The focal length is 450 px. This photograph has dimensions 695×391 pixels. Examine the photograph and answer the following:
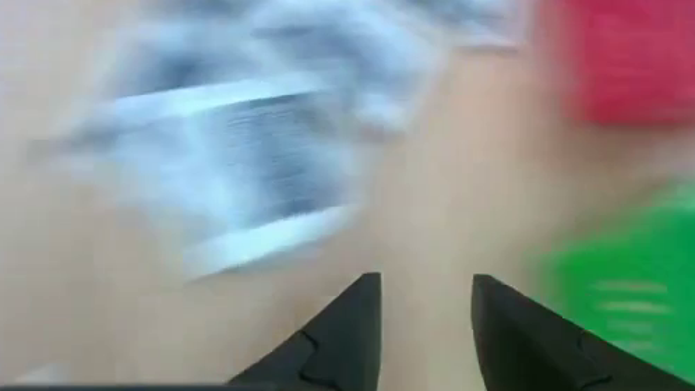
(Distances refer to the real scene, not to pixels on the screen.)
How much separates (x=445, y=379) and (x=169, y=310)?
9.3 centimetres

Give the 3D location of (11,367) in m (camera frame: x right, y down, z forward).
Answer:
(-0.081, 0.042, 0.116)

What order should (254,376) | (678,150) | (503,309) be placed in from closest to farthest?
(254,376) < (503,309) < (678,150)

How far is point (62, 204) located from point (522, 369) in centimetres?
12.1

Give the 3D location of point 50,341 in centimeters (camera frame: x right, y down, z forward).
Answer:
(-7.5, 3.7, 12.0)

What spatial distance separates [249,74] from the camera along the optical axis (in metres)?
0.145

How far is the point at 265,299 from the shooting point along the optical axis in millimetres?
139

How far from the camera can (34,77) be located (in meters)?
0.130

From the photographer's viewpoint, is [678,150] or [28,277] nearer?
[28,277]

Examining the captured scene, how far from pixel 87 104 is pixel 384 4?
0.345 feet

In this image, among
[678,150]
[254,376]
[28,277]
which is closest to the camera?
[254,376]

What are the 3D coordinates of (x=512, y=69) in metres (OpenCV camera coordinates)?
(0.072, -0.054, 0.193)

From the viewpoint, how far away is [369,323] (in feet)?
0.262

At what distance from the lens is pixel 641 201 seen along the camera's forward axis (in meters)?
0.206

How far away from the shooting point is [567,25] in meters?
0.210

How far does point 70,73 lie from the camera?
0.134 m

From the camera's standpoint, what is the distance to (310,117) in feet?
0.496

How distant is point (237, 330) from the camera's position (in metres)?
0.135

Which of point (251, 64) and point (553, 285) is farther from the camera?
point (553, 285)

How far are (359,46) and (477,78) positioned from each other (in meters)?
0.054

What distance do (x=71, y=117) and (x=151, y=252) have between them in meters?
0.042

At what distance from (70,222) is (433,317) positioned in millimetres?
114

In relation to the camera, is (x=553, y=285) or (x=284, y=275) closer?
(x=284, y=275)
